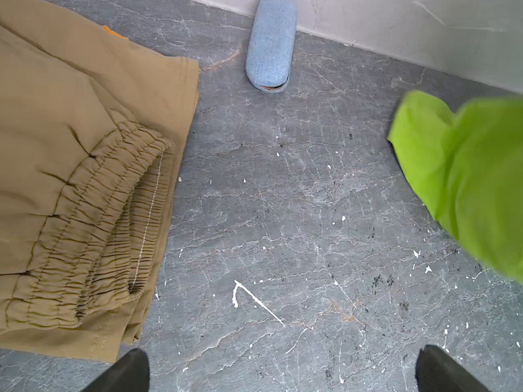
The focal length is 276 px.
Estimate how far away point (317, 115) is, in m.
0.396
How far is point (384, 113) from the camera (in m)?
0.437
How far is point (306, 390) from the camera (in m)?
0.277
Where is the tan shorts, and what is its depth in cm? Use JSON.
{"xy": [18, 169], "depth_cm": 19.6}
